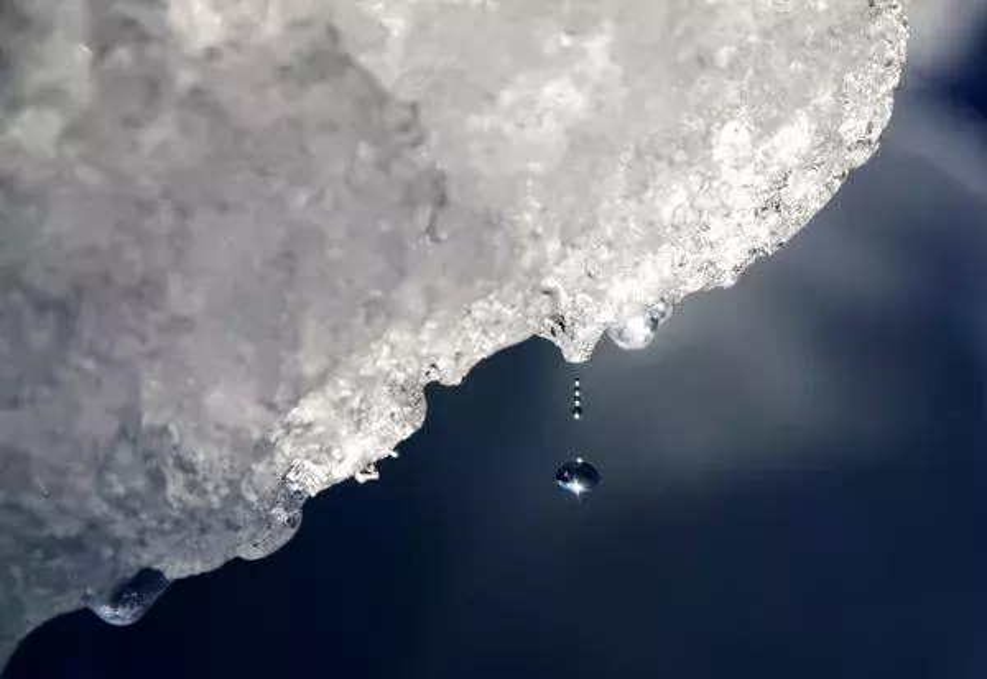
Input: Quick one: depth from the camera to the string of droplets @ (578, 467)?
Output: about 7 in
